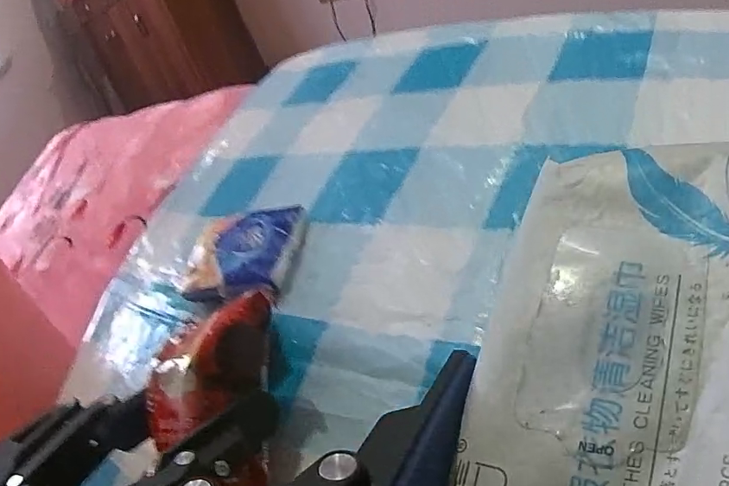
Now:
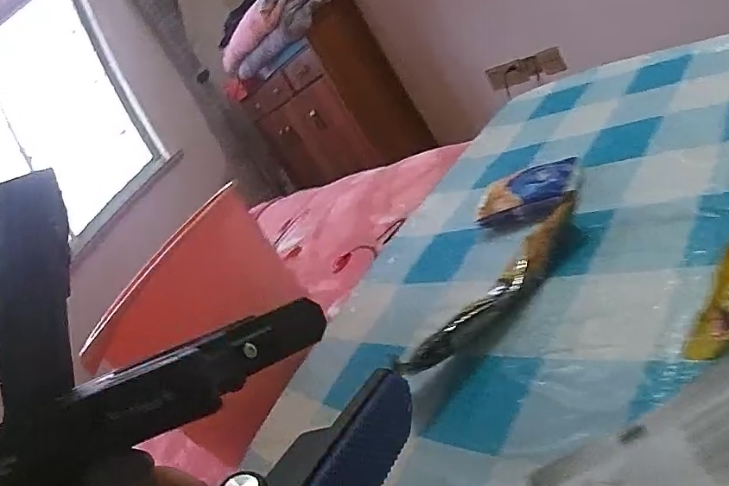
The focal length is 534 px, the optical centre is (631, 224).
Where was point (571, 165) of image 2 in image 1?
[292, 221]
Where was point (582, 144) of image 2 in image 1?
[319, 175]
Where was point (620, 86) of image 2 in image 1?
[391, 75]
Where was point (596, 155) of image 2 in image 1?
[328, 201]
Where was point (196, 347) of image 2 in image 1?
moved
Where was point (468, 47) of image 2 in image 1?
out of view
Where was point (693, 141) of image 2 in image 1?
[445, 215]
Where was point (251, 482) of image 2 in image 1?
on the gripper
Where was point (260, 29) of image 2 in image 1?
out of view
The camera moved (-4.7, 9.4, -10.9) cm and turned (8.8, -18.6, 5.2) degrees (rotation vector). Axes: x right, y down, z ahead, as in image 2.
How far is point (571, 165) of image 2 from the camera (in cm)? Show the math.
In image 1: (292, 221)
Lens distortion: too large to triangulate
Depth by eye ~ 38.4 cm
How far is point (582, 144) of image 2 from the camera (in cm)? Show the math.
In image 1: (319, 175)
Lens distortion: too large to triangulate
Depth by eye ~ 42.7 cm
